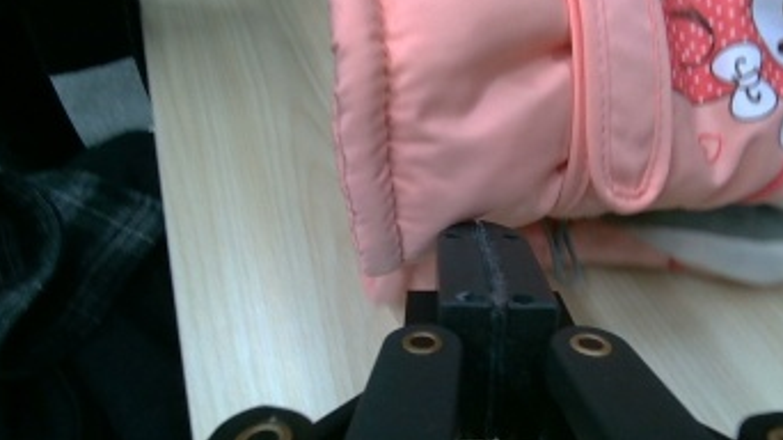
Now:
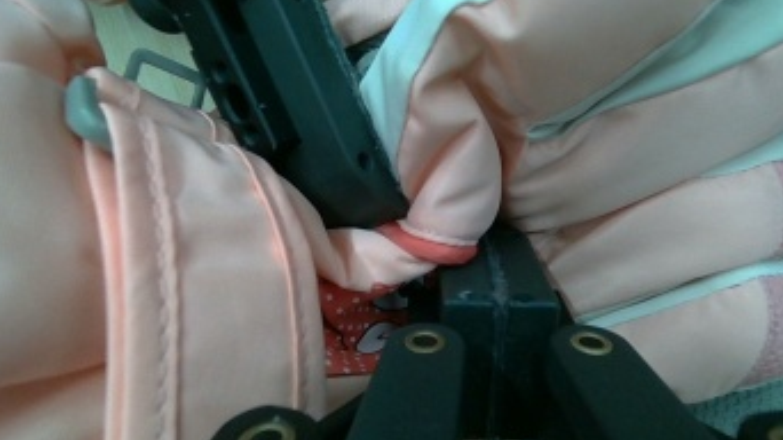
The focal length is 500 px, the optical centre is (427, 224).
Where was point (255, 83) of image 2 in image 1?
moved
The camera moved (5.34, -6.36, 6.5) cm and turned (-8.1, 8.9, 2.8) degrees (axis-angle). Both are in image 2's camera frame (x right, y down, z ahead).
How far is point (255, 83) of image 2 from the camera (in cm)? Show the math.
Match in image 1: it moved, so can't triangulate
Estimated depth ≈ 7.3 cm
